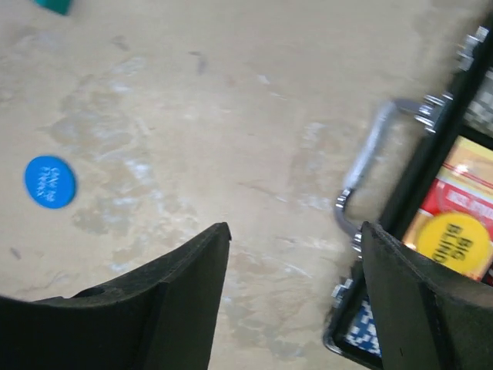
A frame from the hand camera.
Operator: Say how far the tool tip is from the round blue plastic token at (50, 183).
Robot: Around 28.0cm.
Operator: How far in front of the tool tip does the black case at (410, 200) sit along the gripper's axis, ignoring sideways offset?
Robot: Around 7.3cm.
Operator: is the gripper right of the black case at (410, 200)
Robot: Nope.
